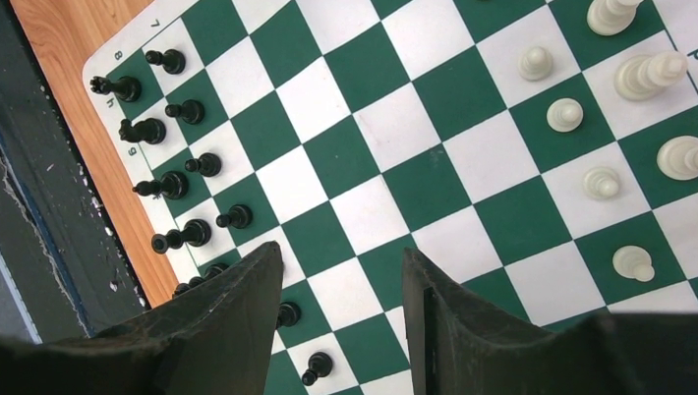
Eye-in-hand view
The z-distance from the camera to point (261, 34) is twenty-five centimetres.
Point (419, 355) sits ten centimetres from the camera.
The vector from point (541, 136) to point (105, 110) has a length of twenty-nine centimetres.
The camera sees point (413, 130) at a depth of twenty-three centimetres.
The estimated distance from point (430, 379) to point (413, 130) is sixteen centimetres.
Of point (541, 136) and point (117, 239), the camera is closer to point (541, 136).
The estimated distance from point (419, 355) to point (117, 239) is twenty-nine centimetres.
